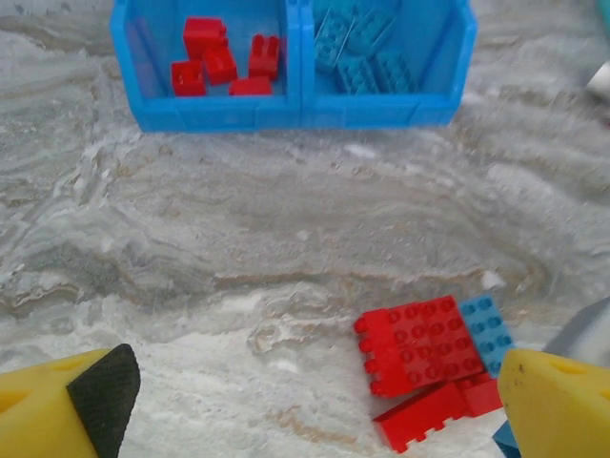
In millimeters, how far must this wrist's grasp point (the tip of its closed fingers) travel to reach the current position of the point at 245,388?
228

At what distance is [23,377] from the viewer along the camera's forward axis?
0.242ft

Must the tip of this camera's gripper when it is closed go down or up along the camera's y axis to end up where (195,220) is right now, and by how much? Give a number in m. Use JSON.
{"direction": "up", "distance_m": 0.043}

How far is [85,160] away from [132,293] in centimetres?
15.1

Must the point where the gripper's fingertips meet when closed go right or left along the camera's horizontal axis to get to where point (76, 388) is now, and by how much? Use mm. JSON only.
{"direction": "left", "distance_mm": 47}

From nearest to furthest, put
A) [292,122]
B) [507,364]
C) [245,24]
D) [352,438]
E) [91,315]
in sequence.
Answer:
[507,364]
[352,438]
[91,315]
[292,122]
[245,24]

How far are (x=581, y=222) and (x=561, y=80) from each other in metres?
0.20

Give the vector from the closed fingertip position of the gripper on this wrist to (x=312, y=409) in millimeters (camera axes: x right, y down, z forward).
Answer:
(1, 106, 199)

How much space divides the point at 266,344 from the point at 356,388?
0.08m

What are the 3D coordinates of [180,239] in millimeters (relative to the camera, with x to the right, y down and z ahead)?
(-118, 9, 343)

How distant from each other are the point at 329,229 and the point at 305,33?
170 millimetres

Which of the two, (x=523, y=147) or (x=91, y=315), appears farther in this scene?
(x=523, y=147)

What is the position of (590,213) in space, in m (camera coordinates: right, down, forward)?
(0.287, -0.017, 0.378)

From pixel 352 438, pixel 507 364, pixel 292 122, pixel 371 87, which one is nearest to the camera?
pixel 507 364

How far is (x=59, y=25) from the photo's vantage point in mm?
444

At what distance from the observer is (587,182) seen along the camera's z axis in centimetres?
39.4

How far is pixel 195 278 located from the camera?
0.33m

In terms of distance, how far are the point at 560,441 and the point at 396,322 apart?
0.23 metres

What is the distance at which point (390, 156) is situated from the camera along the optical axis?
393mm

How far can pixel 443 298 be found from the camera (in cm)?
31.4

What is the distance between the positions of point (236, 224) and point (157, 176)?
9.6 cm

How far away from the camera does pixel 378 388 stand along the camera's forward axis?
0.28 meters

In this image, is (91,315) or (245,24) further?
(245,24)

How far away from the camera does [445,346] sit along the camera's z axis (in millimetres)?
295

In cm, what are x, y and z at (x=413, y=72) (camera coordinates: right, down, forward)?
(12.0, -18.1, 43.0)

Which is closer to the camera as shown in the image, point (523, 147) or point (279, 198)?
point (279, 198)

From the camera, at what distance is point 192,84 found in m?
0.39
